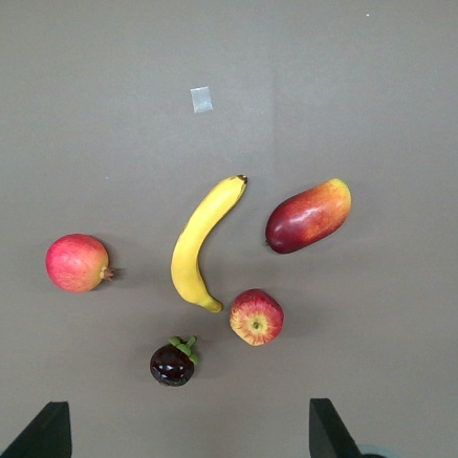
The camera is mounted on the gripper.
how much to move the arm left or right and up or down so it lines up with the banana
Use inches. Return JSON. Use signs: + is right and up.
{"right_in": 1, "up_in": 4}
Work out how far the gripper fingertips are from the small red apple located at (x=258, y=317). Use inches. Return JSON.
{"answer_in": 14}
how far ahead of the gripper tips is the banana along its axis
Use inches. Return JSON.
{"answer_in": 14}
